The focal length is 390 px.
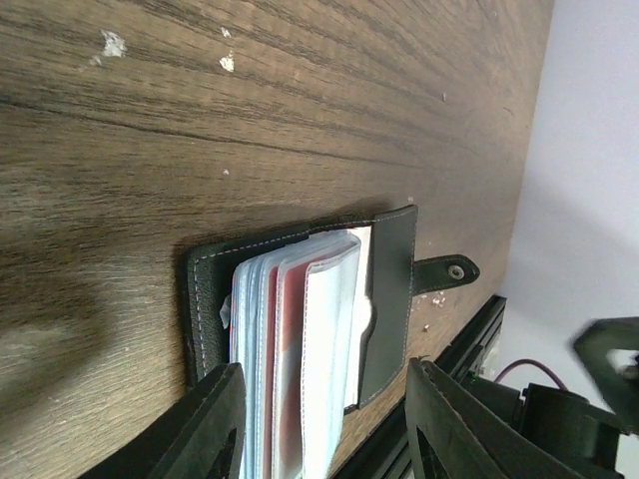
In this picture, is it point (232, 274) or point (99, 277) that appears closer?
point (99, 277)

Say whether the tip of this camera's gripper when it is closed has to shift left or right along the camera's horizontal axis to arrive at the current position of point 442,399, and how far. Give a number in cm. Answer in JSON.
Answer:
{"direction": "right", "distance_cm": 2.1}

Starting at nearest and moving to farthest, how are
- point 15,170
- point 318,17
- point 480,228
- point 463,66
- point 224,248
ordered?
point 15,170, point 224,248, point 318,17, point 463,66, point 480,228

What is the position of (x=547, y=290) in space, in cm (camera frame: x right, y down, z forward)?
(39.1, 8.4, 67.7)

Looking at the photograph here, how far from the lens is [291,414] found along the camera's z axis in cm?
13.0

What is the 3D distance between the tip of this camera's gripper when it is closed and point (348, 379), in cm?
10.7

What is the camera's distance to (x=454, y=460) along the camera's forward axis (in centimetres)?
6.3

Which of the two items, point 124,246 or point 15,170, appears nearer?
point 15,170

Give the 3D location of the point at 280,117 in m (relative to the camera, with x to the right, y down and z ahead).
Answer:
(-0.015, -0.043, 0.133)

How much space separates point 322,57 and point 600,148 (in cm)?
64.2

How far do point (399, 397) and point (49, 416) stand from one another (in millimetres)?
260

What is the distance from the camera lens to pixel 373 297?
19.9 centimetres

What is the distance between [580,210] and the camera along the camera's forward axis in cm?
63.4

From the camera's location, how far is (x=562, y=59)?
24.35 inches

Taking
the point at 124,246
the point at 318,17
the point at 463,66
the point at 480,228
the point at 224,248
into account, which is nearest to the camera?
the point at 124,246

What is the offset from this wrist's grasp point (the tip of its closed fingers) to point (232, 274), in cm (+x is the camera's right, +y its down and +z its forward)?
(-2.8, -2.5, 2.4)

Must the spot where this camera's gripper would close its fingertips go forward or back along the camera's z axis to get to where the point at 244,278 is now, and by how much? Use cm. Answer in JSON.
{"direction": "forward", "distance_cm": 2.1}

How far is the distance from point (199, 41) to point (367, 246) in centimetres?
11.4

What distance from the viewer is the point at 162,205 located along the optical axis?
10.2 centimetres

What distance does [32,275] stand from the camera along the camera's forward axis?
0.08m

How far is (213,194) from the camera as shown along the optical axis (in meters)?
0.12

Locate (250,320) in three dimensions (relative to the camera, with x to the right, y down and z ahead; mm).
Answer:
(-22, 23, 118)

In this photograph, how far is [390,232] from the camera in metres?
0.20

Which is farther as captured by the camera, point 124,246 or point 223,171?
point 223,171

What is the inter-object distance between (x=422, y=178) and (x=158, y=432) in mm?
227

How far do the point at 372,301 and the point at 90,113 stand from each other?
151 mm

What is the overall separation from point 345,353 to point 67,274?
4.45 inches
